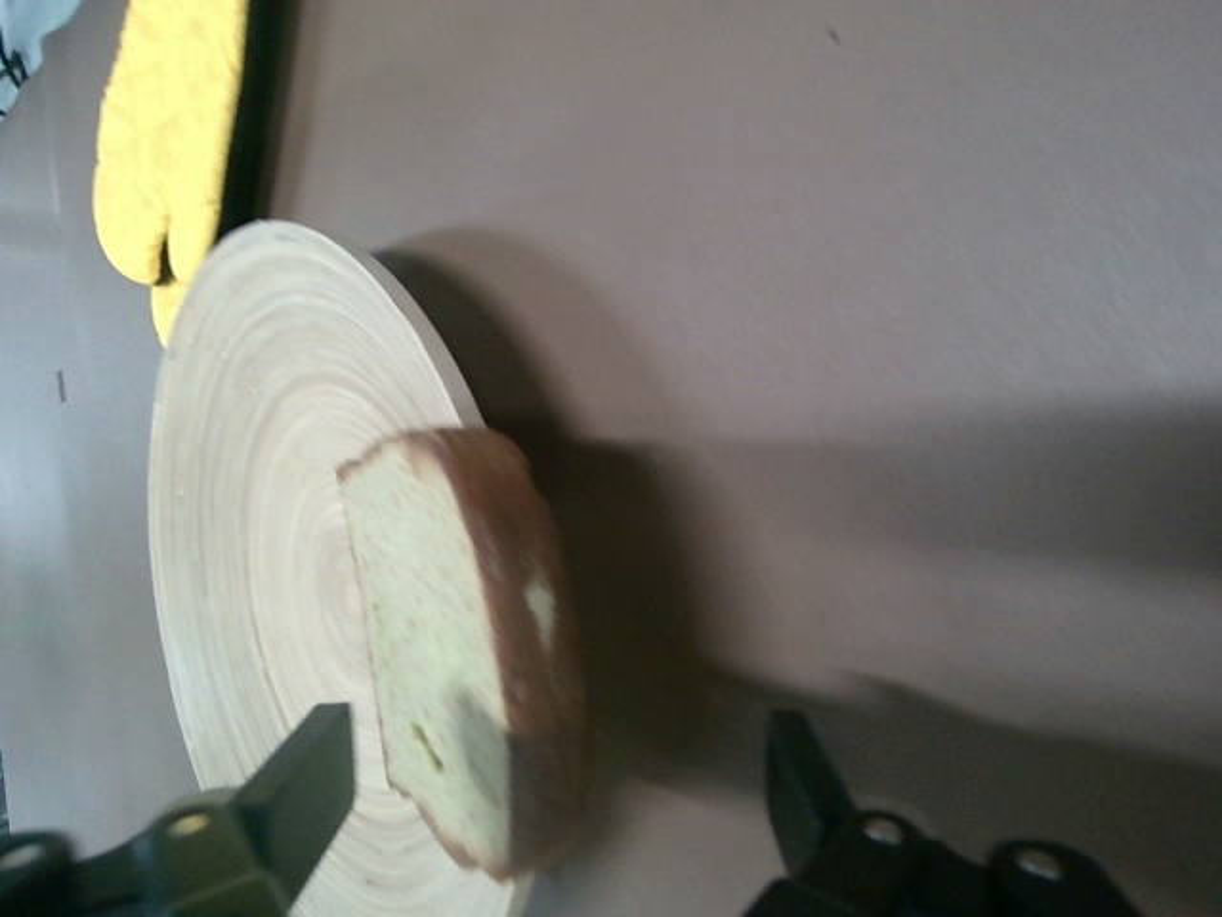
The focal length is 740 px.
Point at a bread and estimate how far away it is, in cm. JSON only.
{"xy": [468, 640], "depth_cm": 16.1}
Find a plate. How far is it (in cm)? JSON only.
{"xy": [239, 516], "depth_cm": 36.9}
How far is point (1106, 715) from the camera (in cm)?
14.0
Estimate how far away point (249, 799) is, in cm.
11.6
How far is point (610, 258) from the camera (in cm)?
21.7
